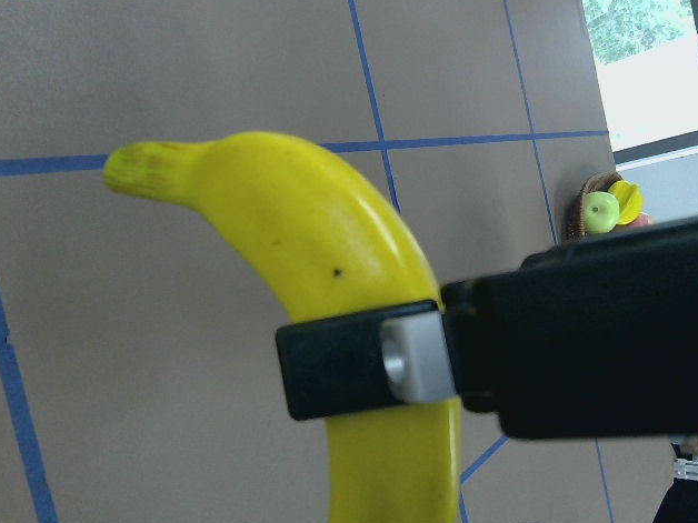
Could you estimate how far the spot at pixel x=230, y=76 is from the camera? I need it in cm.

44.3 centimeters

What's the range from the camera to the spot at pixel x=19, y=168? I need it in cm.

32.1 centimeters

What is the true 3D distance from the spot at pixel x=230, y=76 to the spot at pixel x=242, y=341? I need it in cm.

22.6 centimeters

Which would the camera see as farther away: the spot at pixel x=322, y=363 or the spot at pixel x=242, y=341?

the spot at pixel x=242, y=341

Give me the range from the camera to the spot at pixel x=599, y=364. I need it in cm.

7.4 centimeters

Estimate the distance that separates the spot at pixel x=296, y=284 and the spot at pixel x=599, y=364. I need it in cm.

7.2 centimeters

